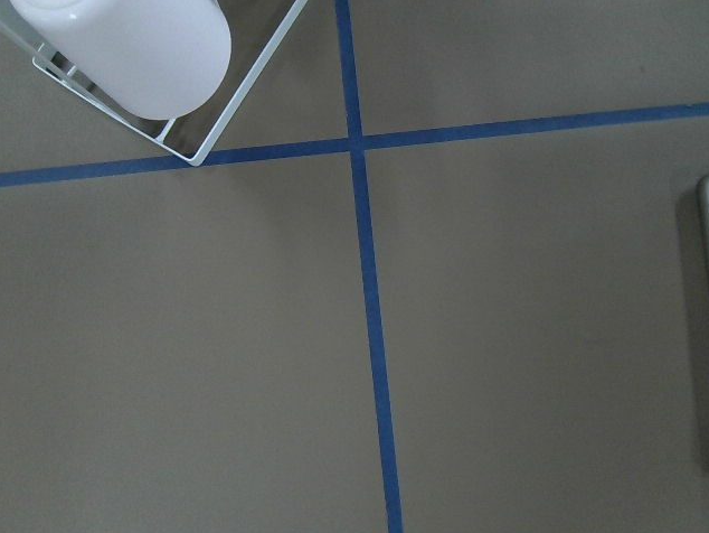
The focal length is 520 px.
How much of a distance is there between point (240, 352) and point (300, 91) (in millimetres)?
184

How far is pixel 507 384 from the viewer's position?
349 mm

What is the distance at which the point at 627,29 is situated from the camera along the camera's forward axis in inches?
14.33

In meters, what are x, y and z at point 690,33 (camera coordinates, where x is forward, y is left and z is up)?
(0.364, -0.236, 0.164)

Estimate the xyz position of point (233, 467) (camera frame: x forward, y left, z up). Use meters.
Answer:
(0.347, 0.081, -0.134)

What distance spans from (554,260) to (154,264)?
27.2 cm

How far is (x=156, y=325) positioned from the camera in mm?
353

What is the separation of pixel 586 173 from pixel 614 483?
0.687 feet

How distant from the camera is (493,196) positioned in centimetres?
35.7

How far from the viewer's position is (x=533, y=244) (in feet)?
1.165

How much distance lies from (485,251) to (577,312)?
0.244 ft

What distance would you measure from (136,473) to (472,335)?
243mm

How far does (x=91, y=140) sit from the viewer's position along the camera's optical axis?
36.1 centimetres

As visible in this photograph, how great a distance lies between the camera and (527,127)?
360 millimetres

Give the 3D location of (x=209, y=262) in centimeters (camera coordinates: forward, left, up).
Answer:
(35.5, 9.9, 0.3)

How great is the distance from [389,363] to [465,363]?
5.1 cm

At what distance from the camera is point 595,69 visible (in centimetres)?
36.2

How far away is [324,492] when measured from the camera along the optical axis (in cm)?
34.5
